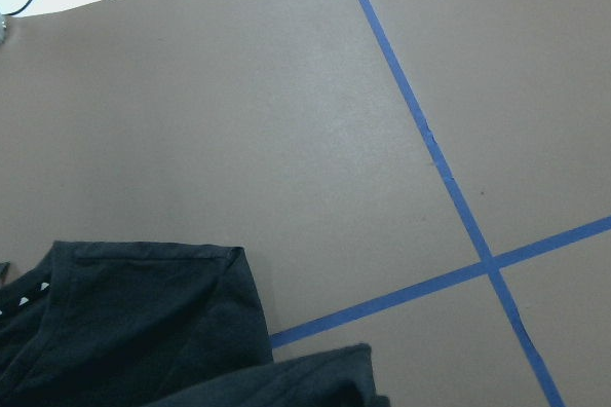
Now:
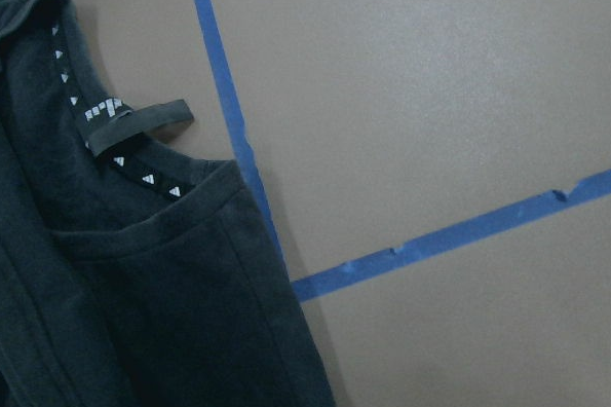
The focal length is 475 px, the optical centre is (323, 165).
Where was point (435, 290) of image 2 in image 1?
out of view
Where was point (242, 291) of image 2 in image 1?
out of view
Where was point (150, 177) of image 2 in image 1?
out of view
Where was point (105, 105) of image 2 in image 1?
out of view
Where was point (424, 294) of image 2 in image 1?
out of view
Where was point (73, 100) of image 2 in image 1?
out of view
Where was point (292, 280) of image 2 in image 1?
out of view
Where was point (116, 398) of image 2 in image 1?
out of view
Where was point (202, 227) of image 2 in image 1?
out of view
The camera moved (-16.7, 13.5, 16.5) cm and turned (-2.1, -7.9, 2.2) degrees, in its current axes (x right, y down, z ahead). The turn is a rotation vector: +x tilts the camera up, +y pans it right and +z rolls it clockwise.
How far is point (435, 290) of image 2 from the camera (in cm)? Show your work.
Same point in image 1: out of view, so can't triangulate
Depth by eye ≈ 19.5 cm
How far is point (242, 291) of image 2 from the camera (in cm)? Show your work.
Same point in image 1: out of view, so can't triangulate
Depth by eye ≈ 20.5 cm
